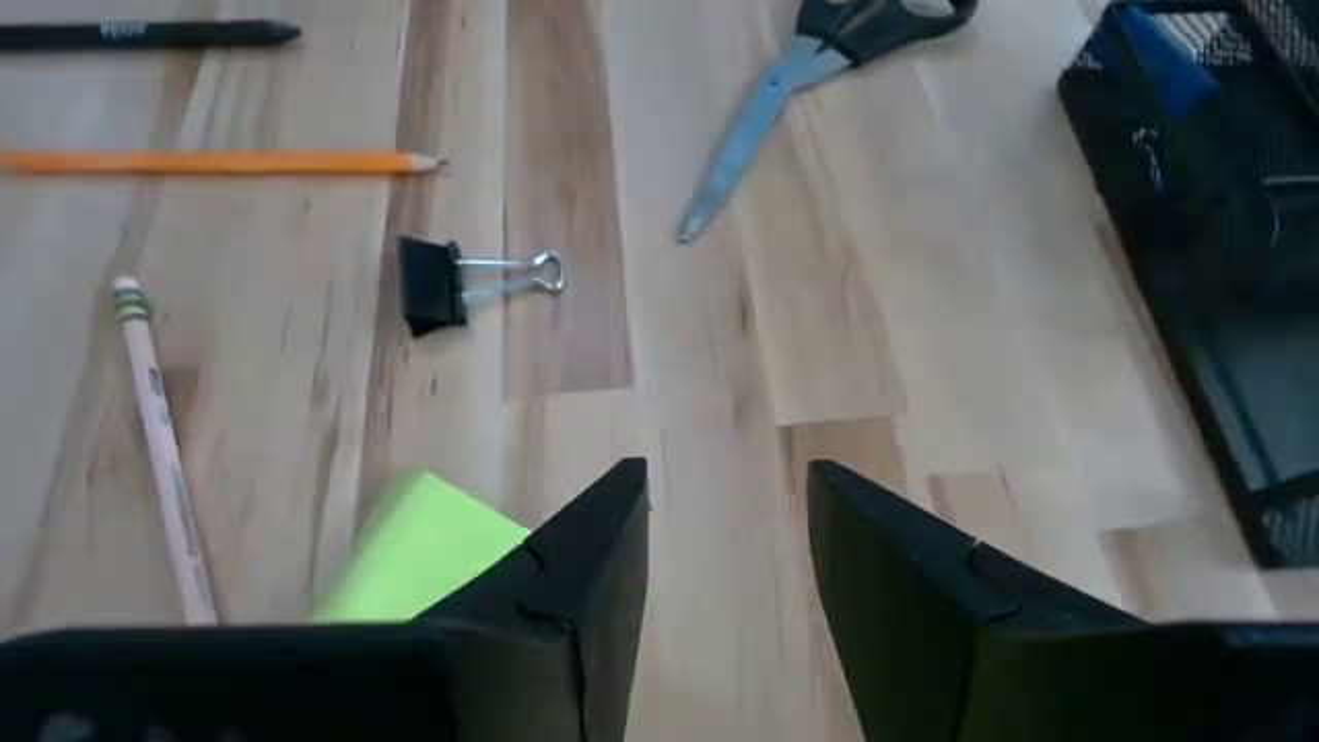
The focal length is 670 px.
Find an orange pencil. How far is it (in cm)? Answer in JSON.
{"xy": [38, 163], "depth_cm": 25.8}
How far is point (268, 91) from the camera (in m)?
0.280
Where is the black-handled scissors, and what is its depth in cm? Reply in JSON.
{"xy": [850, 29], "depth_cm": 29.3}
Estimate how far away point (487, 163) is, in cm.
26.4
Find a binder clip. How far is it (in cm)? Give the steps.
Position in the image: (437, 299)
Opposite edges: (403, 288), (565, 276)
Apparent span = sqrt((565 - 403)**2 + (288 - 276)**2) = 162 px
Real span ~ 5.5 cm
Distance from the camera = focal length * real span / apparent span = 670 * 5.5 / 162 = 22.7 cm
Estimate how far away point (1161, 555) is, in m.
0.198
